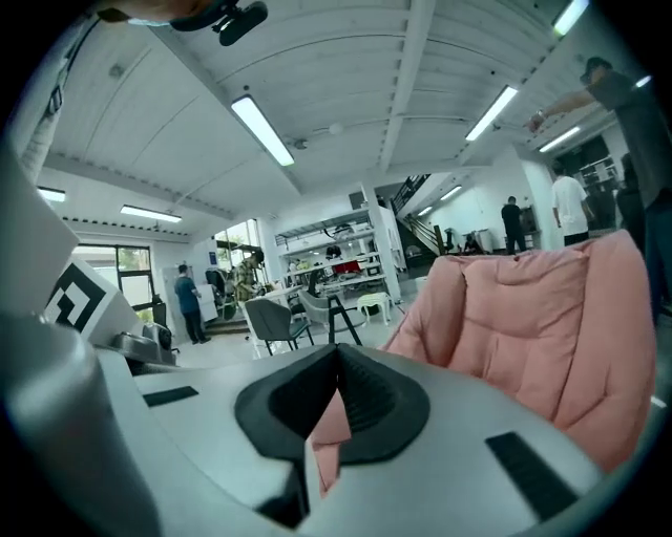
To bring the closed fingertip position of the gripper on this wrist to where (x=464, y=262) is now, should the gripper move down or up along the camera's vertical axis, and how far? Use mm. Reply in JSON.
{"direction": "up", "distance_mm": 67}

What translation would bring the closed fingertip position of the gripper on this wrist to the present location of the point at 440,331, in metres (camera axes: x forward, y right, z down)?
(0.315, 0.327, 0.151)

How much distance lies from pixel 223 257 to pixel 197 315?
2.098 m

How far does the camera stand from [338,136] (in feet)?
6.837

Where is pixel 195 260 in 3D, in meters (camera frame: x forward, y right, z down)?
(3.639, -4.045, -0.168)

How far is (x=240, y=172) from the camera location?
2213 millimetres

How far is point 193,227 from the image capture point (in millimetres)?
3161

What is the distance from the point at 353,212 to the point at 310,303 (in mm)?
2084

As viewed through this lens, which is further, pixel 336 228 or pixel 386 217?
pixel 386 217

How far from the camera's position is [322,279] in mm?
3081

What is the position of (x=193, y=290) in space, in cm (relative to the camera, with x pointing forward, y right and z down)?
(268.7, -307.5, 50.4)

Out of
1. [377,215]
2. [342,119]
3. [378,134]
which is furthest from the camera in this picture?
[377,215]

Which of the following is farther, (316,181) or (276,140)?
(316,181)

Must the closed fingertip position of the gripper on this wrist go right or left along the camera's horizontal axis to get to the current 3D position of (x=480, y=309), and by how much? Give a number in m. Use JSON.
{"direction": "right", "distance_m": 0.431}

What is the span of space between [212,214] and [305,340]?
10.763ft

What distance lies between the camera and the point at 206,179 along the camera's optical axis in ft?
6.618

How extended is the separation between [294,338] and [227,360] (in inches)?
66.17

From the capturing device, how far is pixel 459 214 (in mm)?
4048

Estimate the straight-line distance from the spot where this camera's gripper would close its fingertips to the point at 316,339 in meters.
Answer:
2.247

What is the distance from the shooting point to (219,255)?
423.9 cm

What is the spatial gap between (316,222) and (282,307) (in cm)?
206.5

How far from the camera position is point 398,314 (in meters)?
2.338

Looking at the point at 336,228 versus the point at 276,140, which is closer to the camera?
the point at 276,140

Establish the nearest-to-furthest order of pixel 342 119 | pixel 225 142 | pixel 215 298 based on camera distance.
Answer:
pixel 225 142, pixel 342 119, pixel 215 298

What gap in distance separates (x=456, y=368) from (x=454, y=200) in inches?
220.36

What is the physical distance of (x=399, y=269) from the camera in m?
4.605

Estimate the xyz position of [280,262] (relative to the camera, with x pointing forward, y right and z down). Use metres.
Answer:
(3.098, -1.143, -0.076)
